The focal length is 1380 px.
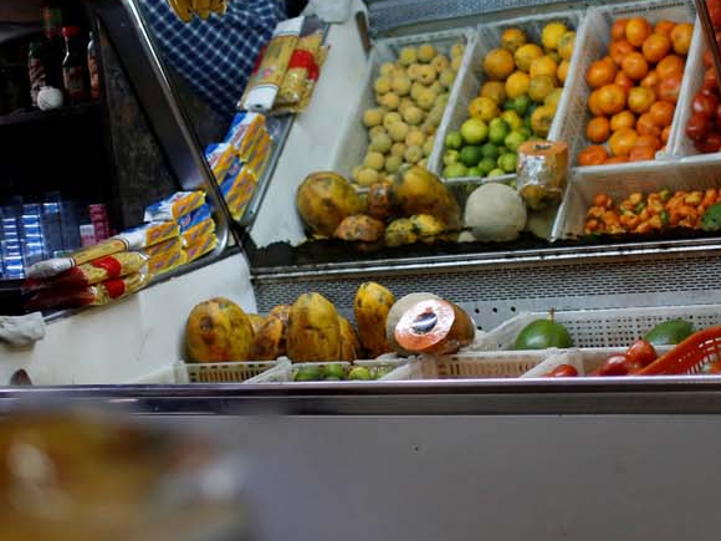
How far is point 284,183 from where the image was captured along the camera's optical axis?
4678mm

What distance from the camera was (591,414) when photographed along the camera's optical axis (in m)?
2.87

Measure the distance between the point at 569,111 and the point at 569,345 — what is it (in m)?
1.00

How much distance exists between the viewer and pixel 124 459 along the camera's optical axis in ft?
1.30

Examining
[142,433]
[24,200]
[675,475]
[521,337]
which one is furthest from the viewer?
[24,200]

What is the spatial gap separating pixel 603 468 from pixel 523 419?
191mm

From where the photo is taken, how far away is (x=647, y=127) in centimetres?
432

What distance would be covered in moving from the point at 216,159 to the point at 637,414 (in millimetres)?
2006

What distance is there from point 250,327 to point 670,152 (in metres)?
1.37

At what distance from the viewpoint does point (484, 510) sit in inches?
119

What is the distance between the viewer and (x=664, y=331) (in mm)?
3573

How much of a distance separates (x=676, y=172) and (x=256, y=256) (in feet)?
4.48

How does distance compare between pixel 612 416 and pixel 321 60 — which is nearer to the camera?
pixel 612 416

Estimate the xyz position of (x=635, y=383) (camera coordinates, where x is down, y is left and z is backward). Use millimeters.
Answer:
(226, -554, -2811)

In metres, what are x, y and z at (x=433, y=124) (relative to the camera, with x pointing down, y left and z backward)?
(-0.51, -0.25, -4.80)

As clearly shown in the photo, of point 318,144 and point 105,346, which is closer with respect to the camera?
point 105,346

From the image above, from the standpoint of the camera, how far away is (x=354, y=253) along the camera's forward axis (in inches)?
171

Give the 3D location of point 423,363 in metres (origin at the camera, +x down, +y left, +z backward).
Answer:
(0.24, -0.16, -3.60)

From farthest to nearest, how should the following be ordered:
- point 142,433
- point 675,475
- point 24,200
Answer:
point 24,200, point 675,475, point 142,433

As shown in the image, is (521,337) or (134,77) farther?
(134,77)

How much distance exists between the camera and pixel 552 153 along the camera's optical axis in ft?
13.8

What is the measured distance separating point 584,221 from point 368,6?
4.18 feet

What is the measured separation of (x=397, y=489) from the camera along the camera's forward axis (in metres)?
3.11
